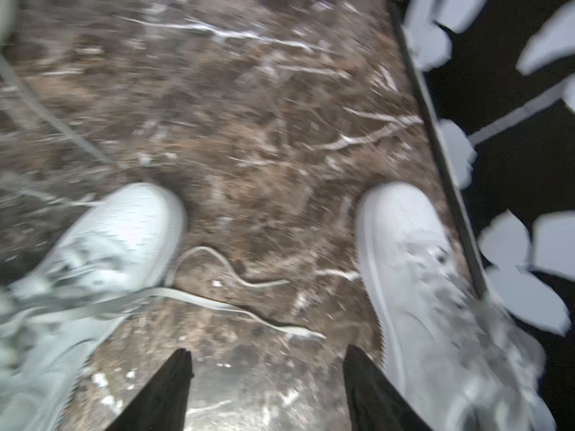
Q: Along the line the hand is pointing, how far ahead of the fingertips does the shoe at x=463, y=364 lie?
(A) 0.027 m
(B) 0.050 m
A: (B) 0.050 m
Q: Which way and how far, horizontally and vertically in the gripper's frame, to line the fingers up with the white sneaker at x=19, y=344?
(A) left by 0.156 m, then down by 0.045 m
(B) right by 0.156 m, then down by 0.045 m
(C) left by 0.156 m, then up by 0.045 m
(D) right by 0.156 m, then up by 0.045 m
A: (A) left by 0.156 m, then down by 0.045 m
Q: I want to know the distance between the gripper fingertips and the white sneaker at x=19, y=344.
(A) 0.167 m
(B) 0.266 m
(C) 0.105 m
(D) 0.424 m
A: (A) 0.167 m
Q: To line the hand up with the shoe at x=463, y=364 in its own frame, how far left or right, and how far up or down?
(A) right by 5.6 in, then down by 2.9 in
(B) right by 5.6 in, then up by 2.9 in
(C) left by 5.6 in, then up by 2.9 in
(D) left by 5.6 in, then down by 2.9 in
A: (A) right by 5.6 in, then down by 2.9 in
